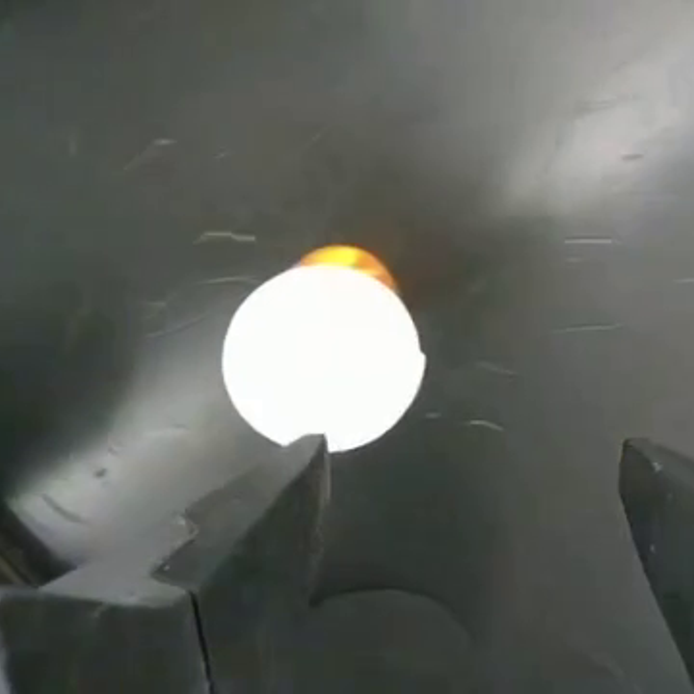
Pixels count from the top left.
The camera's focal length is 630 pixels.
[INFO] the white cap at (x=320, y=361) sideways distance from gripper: 0.033 meters left
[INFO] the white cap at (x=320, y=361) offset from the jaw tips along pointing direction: 0.037 meters
